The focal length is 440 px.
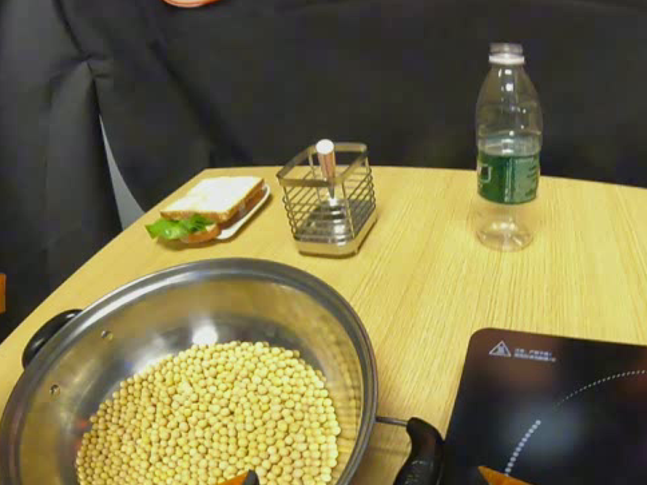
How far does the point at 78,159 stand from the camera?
0.86m

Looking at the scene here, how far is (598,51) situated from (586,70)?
0.04m

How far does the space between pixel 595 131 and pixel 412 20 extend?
0.32 metres

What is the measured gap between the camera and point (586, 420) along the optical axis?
0.19 metres

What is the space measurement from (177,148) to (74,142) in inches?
9.75

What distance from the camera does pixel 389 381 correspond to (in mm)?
294

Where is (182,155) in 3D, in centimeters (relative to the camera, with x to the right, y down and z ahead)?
(-29.2, -21.7, 88.2)

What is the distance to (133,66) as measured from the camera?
0.78 meters

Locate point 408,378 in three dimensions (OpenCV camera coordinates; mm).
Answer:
(60, 107, 292)

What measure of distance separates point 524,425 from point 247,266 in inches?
9.07

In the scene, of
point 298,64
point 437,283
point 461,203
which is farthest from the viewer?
point 298,64

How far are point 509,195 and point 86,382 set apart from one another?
15.93 inches

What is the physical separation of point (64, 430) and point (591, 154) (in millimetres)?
722

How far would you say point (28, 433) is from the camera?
9.37 inches

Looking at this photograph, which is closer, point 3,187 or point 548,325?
point 548,325

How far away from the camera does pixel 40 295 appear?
0.91 meters

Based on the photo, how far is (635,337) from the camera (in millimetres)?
274

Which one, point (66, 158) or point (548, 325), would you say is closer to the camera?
point (548, 325)

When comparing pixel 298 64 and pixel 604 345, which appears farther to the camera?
pixel 298 64

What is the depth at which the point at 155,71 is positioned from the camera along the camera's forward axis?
2.533 feet

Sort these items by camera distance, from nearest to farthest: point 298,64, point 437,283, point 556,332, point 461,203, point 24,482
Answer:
point 24,482, point 556,332, point 437,283, point 461,203, point 298,64

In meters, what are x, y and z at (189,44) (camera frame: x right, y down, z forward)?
(-0.245, -0.422, 0.710)

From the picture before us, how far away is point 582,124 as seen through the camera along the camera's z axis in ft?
1.76
